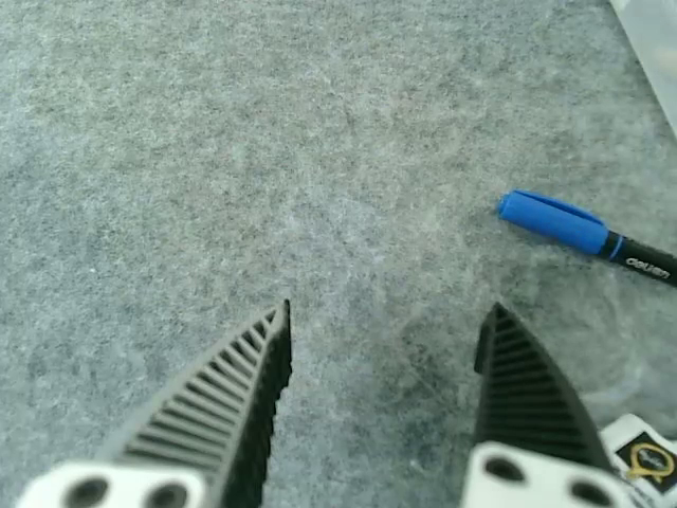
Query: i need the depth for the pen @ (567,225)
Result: Somewhere near 17.6 centimeters.
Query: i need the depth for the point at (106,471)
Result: Somewhere near 7.1 centimeters.
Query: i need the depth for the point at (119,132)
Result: Somewhere near 21.6 centimeters.
